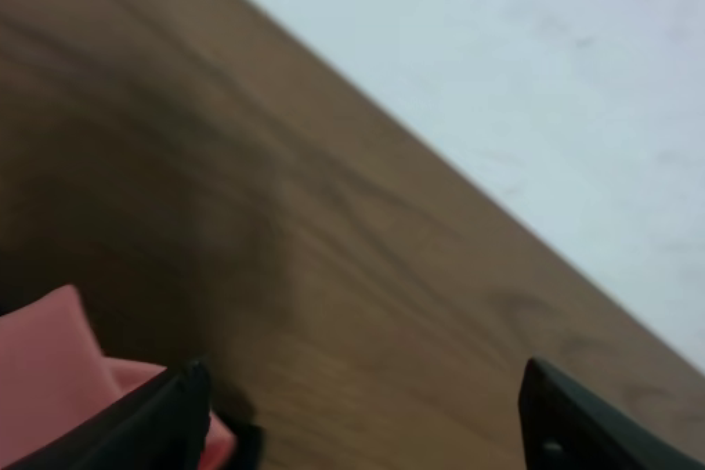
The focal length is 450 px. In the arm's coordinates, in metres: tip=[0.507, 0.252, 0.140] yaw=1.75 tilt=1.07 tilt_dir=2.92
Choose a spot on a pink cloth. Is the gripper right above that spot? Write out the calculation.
Pink cloth: at (15, 378)
Where the gripper would land: (163, 420)
Gap right in the picture ≈ -0.060 m
Gap up in the picture ≈ 0.010 m
Picture right, in the arm's axes = (cos(yaw), sin(yaw)) = (cos(1.75), sin(1.75)) = (-0.178, 0.984)
Picture up, in the arm's axes = (-sin(yaw), cos(yaw)) = (-0.984, -0.178)
Move = gap right · picture right + gap up · picture up = -0.060 · (-0.178, 0.984) + 0.010 · (-0.984, -0.178) = (0.001, -0.061) m
New position = tip + move = (0.507, 0.252) + (0.001, -0.061) = (0.508, 0.191) m
Length of the move = √(0.001² + (-0.061)²) = 0.061 m
Lined up (within 0.02 m)? 0.061 ≥ 0.02, so no
